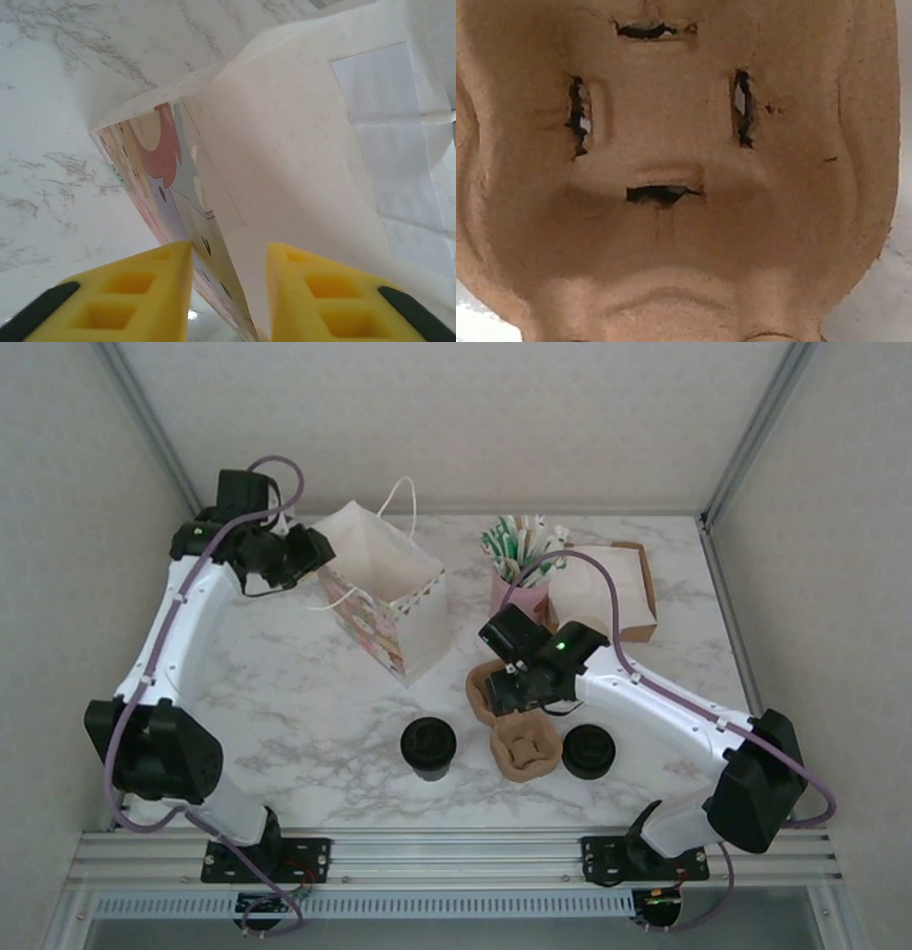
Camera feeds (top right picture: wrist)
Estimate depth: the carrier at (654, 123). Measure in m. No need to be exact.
0.18 m
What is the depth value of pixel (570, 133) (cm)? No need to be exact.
17 cm
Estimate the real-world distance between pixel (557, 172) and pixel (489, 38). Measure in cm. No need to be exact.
4 cm
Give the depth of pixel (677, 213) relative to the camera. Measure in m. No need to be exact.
0.17 m
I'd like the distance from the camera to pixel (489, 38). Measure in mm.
143 mm
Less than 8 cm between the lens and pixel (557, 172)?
no
